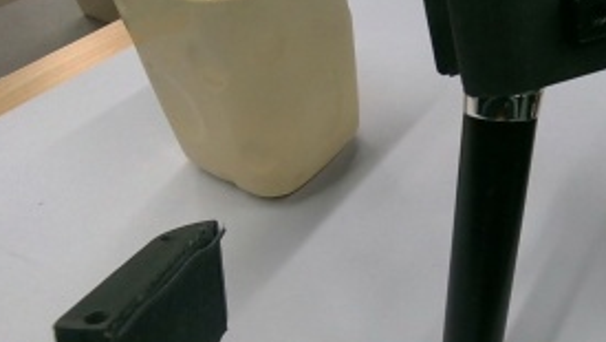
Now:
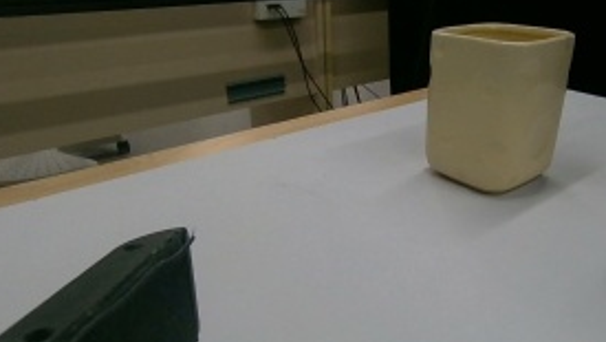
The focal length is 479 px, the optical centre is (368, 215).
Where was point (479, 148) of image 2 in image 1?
[236, 150]
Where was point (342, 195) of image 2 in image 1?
[60, 247]
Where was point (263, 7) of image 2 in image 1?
out of view
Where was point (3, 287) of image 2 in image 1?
out of view
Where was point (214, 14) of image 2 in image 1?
out of view
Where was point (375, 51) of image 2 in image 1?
out of view
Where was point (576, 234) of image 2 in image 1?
[384, 262]
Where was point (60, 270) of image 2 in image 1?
out of view
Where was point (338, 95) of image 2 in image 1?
out of view
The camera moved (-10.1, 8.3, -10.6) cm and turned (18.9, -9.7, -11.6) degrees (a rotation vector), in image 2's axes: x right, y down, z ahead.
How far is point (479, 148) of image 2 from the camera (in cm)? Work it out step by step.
Match in image 1: (236, 150)
Lens distortion: small
Corrected for the turn = (236, 150) rotated by (-18.9, 9.7, 11.6) degrees = (319, 292)
Disparity in x = 319 - 479 = -160 px
Pixels from centre = 319 - 368 = -49 px
Depth = (focal length · move right - pixels from centre · move ahead) / disparity = (479 · (-10.1) - (-49) · (-10.6)) / (-160) = (-4837.9 - 519.4) / (-160) = -5357.3 / (-160) = 33.5 cm
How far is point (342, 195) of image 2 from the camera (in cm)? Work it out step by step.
Match in image 1: (60, 247)
Lens distortion: small
Corrected for the turn = (60, 247) rotated by (-18.9, 9.7, 11.6) degrees = (135, 349)
Disparity in x = 135 - 342 = -207 px
Pixels from centre = 135 - 368 = -233 px
Depth = (focal length · move right - pixels from centre · move ahead) / disparity = (479 · (-10.1) - (-233) · (-10.6)) / (-207) = (-4837.9 - 2469.8) / (-207) = -7307.7 / (-207) = 35.3 cm
